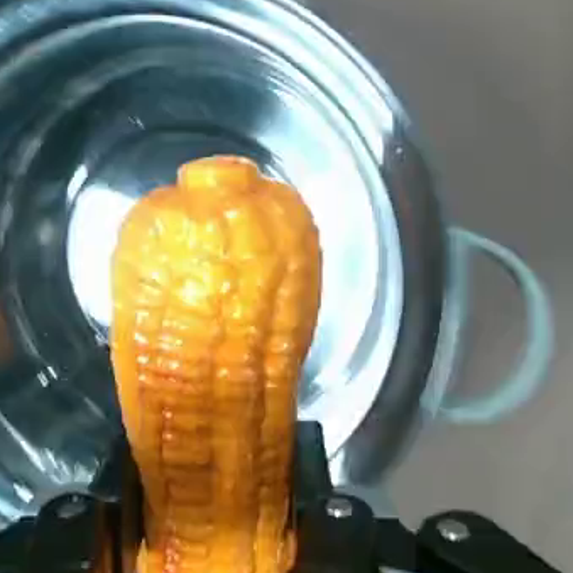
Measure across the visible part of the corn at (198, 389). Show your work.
True span ≈ 3.3 cm
Opposite edges: (118, 388), (297, 392)
Apparent span = sqrt((297 - 118)^2 + (392 - 388)^2) = 179 px
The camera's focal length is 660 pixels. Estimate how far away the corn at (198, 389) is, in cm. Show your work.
Distance from the camera = focal length * true span / apparent span = 660 * 3.3 / 179 = 12.2 cm
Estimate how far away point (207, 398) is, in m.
0.12
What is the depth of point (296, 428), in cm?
14.3
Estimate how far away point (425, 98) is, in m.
0.36
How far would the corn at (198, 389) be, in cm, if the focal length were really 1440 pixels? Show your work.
Distance from the camera = focal length * true span / apparent span = 1440 * 3.3 / 179 = 26.5 cm
